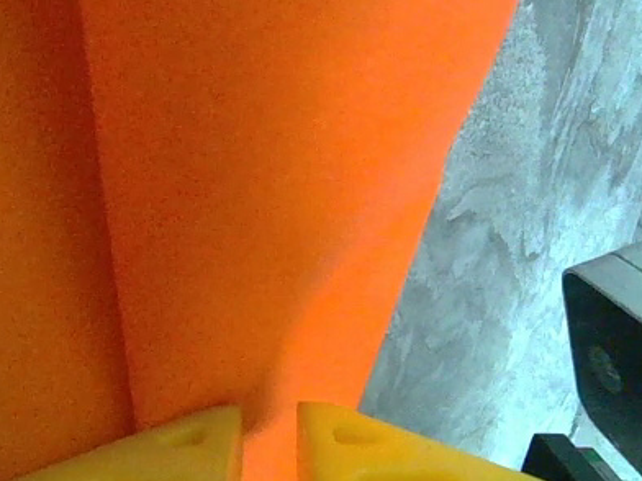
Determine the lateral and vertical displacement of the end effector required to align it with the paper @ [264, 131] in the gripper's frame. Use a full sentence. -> The lateral and vertical move bringing the gripper in line with the paper @ [264, 131] is 0.0 cm left and 4.6 cm up.
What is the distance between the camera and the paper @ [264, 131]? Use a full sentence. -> In this image, the depth of the paper @ [264, 131] is roughly 7.6 cm.
